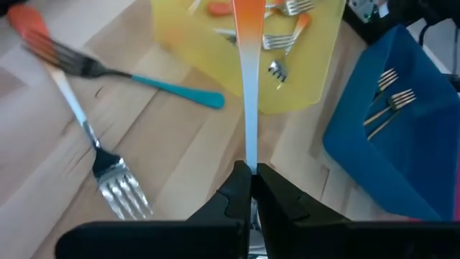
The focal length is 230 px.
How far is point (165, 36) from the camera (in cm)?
22.8
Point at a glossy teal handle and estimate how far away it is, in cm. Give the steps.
Position in the image: (208, 98)
Edge pixels: (132, 76), (224, 102)
Size in pixels = √((224 − 132)² + (102 − 76)²) = 96 px
Real size ≈ 9.5 cm
Distance = focal length × real size / size in pixels = 230 × 9.5 / 96 = 22.8 cm
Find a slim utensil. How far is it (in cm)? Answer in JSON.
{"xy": [405, 97], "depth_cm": 42.1}
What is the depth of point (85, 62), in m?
0.203
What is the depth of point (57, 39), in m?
0.199
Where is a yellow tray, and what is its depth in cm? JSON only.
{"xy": [184, 32], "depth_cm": 21.2}
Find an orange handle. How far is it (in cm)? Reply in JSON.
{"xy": [219, 11], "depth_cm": 28.2}
